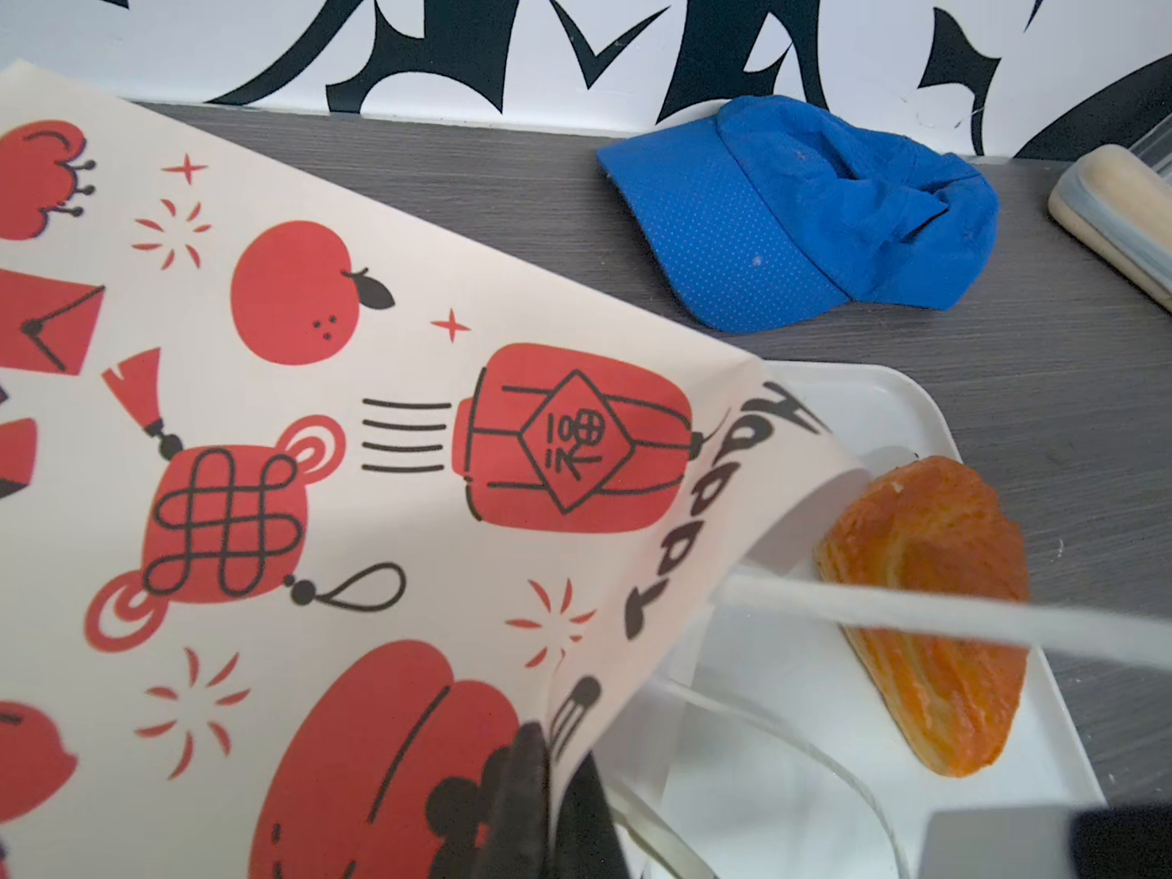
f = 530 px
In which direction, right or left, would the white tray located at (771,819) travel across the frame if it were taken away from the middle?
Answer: Right.
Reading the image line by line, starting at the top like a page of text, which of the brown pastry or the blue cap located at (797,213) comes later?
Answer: The brown pastry.
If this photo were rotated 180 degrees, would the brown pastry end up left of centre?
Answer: Yes.
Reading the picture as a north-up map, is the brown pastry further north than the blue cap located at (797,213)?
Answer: No.
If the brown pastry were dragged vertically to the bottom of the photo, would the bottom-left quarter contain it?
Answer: No.
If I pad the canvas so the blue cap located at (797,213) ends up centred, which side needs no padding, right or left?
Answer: Left.
